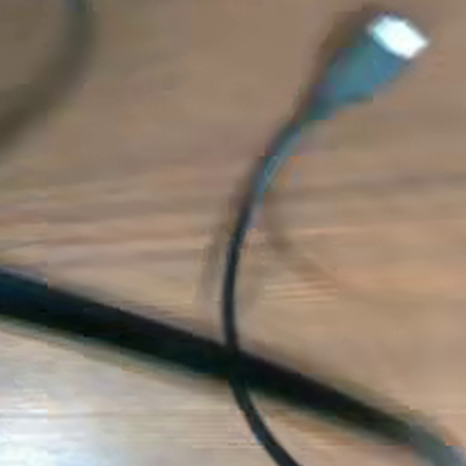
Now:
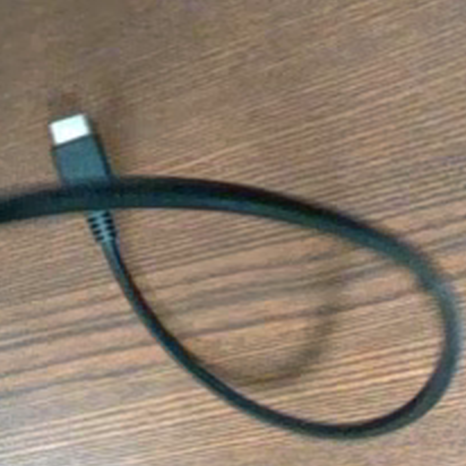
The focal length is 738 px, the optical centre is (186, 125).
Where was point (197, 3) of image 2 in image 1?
out of view
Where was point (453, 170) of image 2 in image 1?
out of view
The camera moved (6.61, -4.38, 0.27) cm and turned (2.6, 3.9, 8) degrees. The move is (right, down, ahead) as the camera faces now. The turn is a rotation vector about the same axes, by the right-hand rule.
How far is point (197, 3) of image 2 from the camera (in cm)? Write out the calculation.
Match in image 1: out of view, so can't triangulate
Depth: about 29.4 cm
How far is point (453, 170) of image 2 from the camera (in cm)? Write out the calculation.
Match in image 1: out of view, so can't triangulate
Depth: about 25.8 cm
